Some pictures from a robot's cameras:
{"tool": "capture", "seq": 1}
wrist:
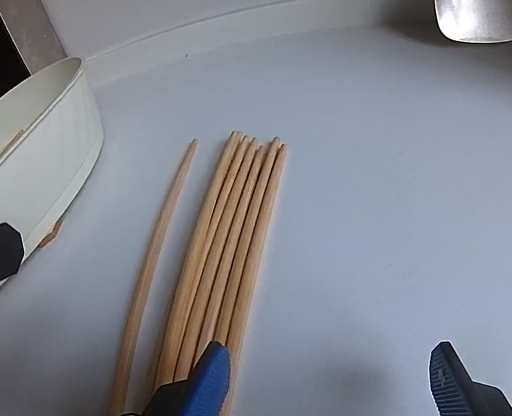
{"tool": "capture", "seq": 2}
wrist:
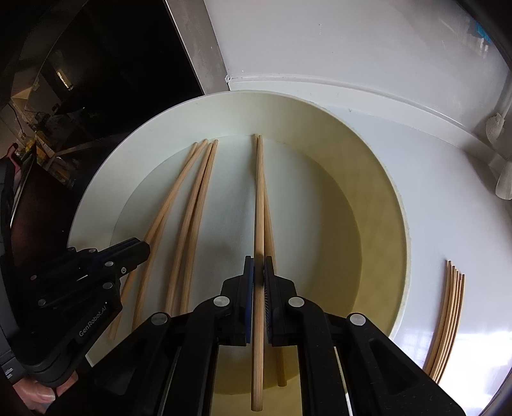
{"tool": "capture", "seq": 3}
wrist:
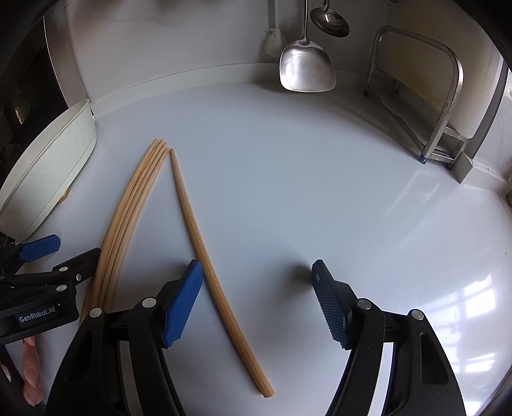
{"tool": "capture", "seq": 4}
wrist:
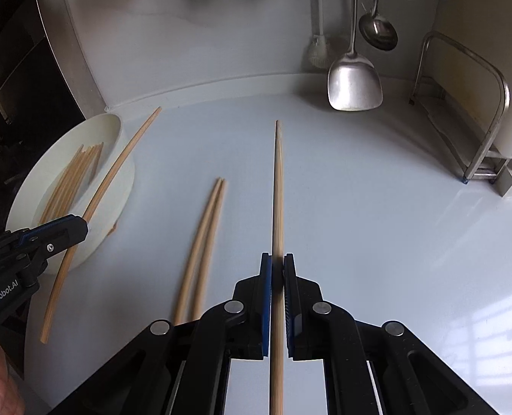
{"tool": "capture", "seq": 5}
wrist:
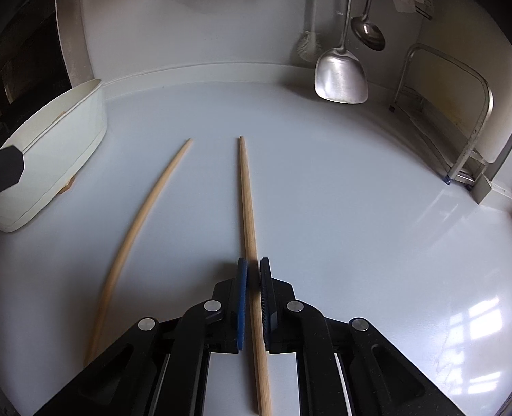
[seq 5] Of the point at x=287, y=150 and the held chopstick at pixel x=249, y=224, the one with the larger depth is the point at x=287, y=150.
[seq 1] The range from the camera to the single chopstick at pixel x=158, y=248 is 214 millimeters.
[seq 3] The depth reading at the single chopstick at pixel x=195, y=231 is 140 millimeters.
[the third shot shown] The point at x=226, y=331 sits 103 millimeters from the camera.
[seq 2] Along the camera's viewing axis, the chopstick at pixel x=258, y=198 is 162 millimeters out.
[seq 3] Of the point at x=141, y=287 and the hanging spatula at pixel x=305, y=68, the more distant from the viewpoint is the hanging spatula at pixel x=305, y=68.
